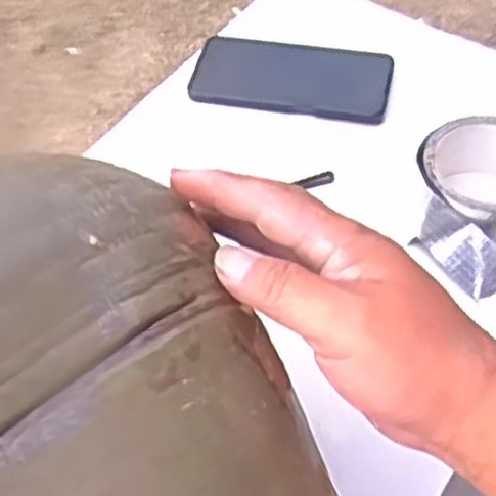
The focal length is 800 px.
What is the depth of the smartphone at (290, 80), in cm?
68.6
